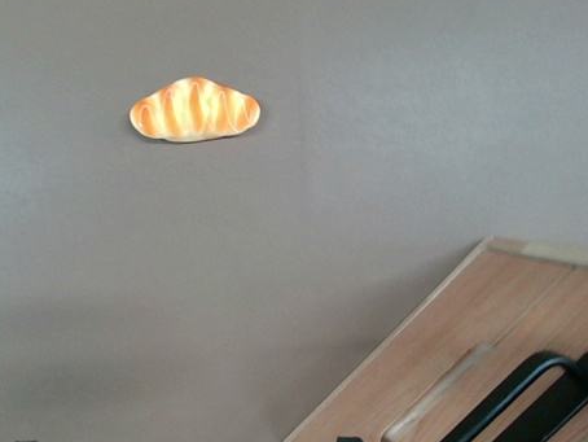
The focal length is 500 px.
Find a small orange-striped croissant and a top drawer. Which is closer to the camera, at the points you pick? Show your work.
Small orange-striped croissant: at (193, 112), depth ≈ 51.0 cm
Top drawer: at (451, 386), depth ≈ 40.6 cm
Comparison: 40.6 < 51.0
Closer: top drawer
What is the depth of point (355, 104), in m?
0.538
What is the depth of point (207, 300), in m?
0.565
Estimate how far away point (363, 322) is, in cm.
56.5
